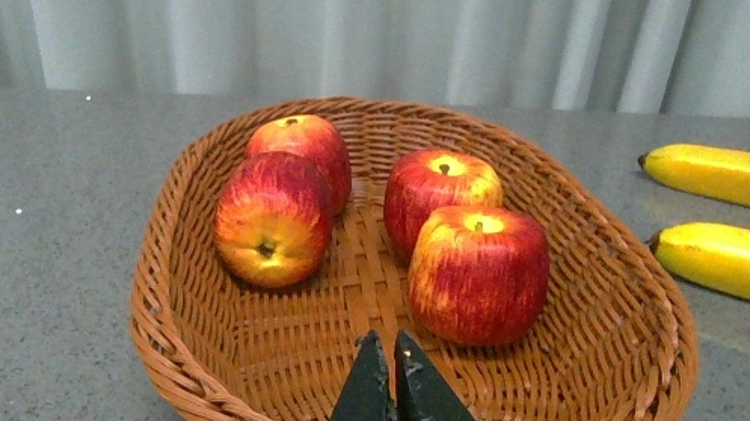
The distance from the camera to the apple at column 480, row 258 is 27.1 centimeters.
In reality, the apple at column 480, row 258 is 6.4 centimeters wide.
